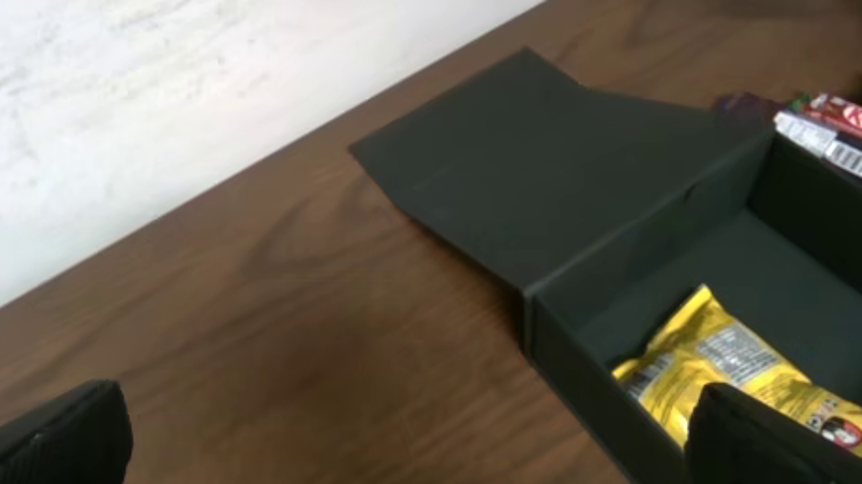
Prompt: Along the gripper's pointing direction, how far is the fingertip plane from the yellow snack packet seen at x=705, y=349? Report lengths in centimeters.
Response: 20.6 cm ahead.

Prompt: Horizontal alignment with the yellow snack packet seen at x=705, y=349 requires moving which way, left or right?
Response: Right, as far as I can tell.

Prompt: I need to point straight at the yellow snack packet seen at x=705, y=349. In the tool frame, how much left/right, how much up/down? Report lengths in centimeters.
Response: Move 17.5 cm to the right and 16.2 cm down.

